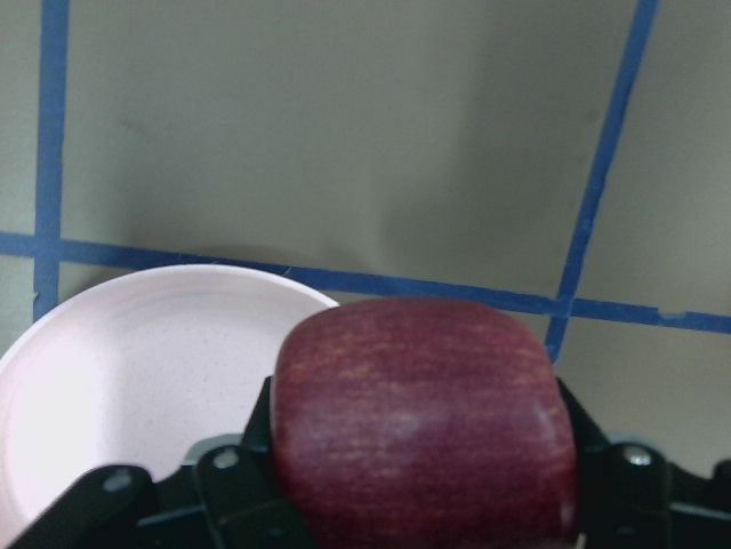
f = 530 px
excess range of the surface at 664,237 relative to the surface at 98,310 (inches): 2.0
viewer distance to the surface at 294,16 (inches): 8.7
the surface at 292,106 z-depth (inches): 9.0
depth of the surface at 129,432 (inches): 9.9
